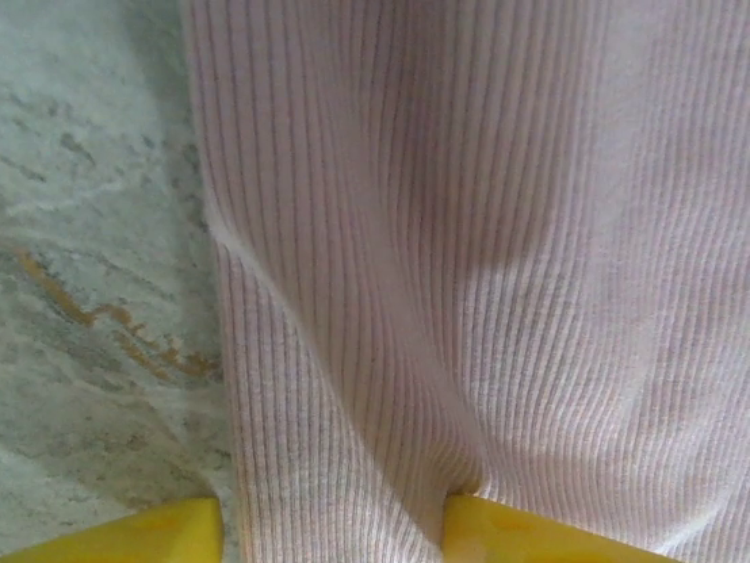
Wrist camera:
**vertical gripper-frame offset to the cloth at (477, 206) in inches? Reply in plain English.**
The gripper's vertical error to the cloth, expressed in its own frame, is 2.2 inches up.

**By how much, and which way, is the cloth off to the side of the gripper in inches? Reply in plain English.**
To be in line with the cloth, the fingertips should slide 0.7 inches right.

**What's the camera depth reading for the cloth in inches? Reply in plain English.**
The camera sees the cloth at a depth of 2.8 inches.

